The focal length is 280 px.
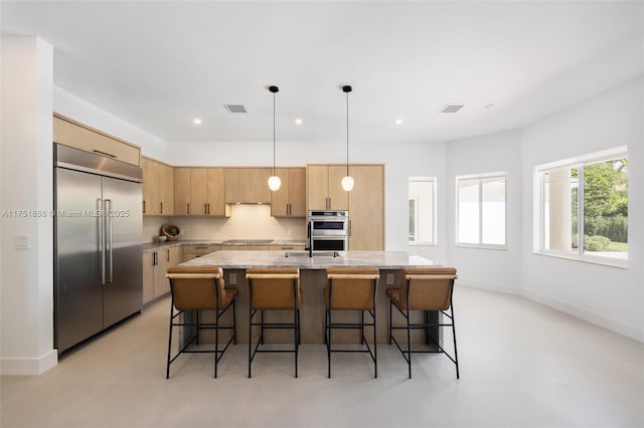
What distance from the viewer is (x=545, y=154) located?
173 inches

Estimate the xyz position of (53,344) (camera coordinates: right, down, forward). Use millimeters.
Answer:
(-2487, 1209, 2580)

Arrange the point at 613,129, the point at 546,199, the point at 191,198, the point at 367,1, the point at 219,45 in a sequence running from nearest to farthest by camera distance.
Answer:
1. the point at 367,1
2. the point at 219,45
3. the point at 613,129
4. the point at 546,199
5. the point at 191,198

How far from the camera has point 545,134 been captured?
4.38 meters

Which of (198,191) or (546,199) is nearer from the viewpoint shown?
(546,199)

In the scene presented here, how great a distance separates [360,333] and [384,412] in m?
1.04

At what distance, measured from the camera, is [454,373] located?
96.8 inches

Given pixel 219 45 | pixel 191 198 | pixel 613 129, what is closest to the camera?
pixel 219 45

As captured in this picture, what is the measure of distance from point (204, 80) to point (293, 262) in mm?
2273

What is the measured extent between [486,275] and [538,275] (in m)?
0.87

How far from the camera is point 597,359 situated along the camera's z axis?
2.71 metres

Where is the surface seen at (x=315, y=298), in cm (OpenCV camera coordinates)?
(-7, 91, 299)

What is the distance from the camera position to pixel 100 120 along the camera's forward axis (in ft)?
13.1

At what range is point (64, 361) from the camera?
2.65m

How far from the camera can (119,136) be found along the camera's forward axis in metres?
4.35

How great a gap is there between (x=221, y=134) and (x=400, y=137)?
340 cm

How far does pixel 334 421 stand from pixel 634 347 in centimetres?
342

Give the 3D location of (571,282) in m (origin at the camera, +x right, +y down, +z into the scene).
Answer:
(3.55, 0.98, 3.97)

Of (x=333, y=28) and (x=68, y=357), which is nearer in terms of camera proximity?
(x=333, y=28)

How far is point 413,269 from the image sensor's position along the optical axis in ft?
7.92

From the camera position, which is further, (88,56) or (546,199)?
(546,199)

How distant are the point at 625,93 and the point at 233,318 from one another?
16.9 feet

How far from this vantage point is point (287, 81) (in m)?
3.15
